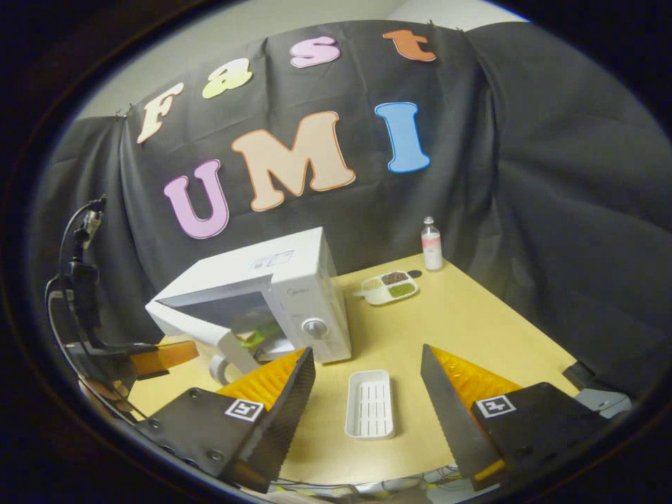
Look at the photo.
How far does the camera sit from the compartment dish at 392,286?
The camera is 0.640 meters from the compartment dish at 392,286.

How far does the camera sit from the empty white tray at 371,404?
The camera is 0.288 meters from the empty white tray at 371,404.

How far does the camera sit from the point at 302,135?
The camera is 0.646 meters from the point at 302,135.

